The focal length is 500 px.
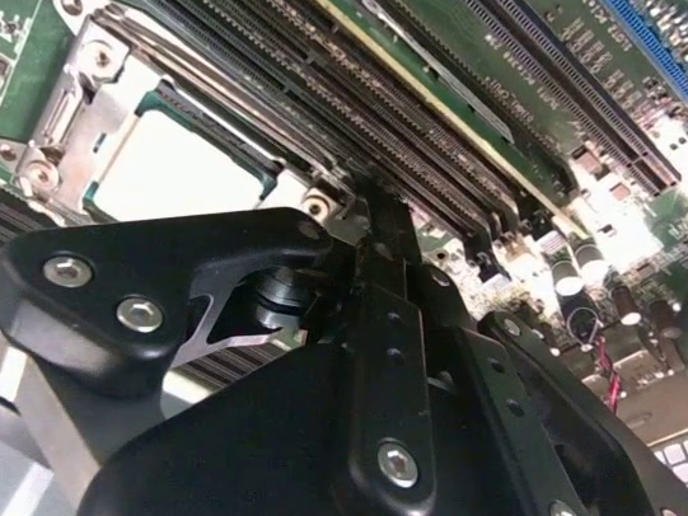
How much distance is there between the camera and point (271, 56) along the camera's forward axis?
0.419 ft

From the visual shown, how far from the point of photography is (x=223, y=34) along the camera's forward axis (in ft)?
0.411

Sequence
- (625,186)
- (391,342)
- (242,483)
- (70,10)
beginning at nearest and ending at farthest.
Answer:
(242,483) < (391,342) < (70,10) < (625,186)

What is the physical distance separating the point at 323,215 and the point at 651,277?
113mm

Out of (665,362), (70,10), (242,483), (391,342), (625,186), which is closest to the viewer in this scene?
(242,483)

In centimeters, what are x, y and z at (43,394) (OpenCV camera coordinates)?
(-4.0, 1.8, 6.8)

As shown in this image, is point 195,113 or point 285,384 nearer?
point 285,384

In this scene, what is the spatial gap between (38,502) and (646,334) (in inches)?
8.37

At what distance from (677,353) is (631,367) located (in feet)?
0.053

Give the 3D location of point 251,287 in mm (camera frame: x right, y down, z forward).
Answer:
(-20, 6, 109)

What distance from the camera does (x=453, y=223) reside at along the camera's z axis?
156mm

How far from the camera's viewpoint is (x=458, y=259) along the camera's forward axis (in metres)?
0.171

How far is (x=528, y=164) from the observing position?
133 millimetres

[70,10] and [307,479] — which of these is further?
[70,10]

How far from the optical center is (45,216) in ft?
0.554

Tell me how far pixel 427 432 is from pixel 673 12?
0.073 metres

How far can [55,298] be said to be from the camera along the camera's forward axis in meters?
0.067

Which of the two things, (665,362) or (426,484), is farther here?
(665,362)

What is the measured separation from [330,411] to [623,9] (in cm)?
11.0

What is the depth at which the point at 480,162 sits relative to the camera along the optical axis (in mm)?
141

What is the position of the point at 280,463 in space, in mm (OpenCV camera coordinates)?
(-8, 26, 64)

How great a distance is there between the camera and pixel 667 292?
0.172 meters

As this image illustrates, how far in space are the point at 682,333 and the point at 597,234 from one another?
0.168 feet
